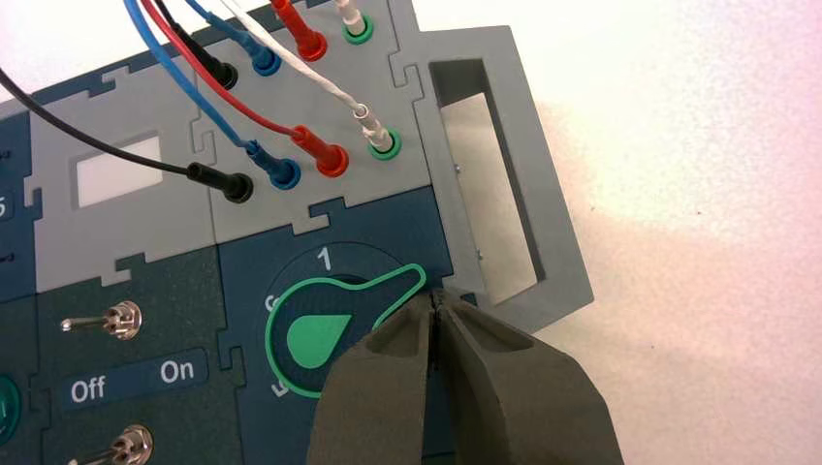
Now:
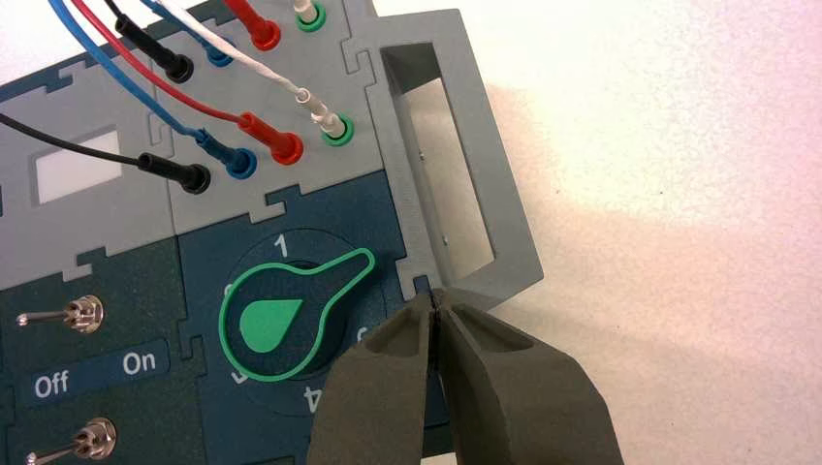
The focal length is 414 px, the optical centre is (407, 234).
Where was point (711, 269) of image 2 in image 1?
[750, 292]
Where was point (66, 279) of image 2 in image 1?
[104, 284]
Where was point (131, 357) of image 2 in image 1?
[169, 366]
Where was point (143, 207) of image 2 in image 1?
[184, 215]
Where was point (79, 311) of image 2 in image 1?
[119, 317]
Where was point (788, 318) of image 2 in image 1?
out of view
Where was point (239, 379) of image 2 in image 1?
[280, 392]
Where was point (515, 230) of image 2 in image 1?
[565, 250]
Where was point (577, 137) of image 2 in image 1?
[613, 154]
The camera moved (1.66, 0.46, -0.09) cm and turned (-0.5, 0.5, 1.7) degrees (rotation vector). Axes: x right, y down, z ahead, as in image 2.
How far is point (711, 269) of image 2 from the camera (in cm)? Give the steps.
Match in image 1: (750, 292)
Lens distortion: small
With the camera's turn undone = (750, 292) rotated by (0.5, -0.5, -1.7) degrees = (745, 278)
Disparity in x = 745 − 711 = 34 px
Pixels from centre = 745 − 407 = 338 px
Depth = (focal length × move right − pixels from centre × move ahead) ÷ disparity = (414 × 1.66 − 338 × (-0.09)) ÷ 34 = (687.24 − (-30.42)) ÷ 34 = 717.66 ÷ 34 = 21.1 cm
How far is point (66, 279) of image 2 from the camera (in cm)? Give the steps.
Match in image 1: (104, 284)
Lens distortion: small
With the camera's turn undone = (104, 284) rotated by (0.5, -0.5, -1.7) degrees = (100, 290)
Disparity in x = 100 − 66 = 34 px
Pixels from centre = 100 − 407 = -307 px
Depth = (focal length × move right − pixels from centre × move ahead) ÷ disparity = (414 × 1.66 − (-307) × (-0.09)) ÷ 34 = (687.24 − 27.63) ÷ 34 = 659.61 ÷ 34 = 19.4 cm
